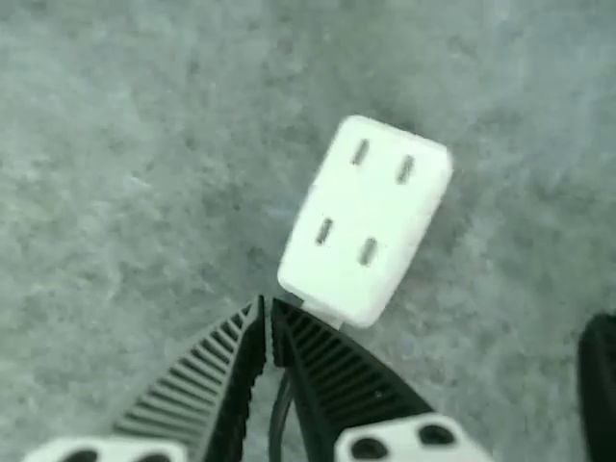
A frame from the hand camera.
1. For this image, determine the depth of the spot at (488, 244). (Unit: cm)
14.0
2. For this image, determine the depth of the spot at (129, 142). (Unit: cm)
11.6
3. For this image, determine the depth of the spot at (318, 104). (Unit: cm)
12.5
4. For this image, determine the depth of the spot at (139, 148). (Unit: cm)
11.7
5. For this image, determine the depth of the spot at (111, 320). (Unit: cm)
12.1
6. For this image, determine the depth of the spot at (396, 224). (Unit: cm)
10.7
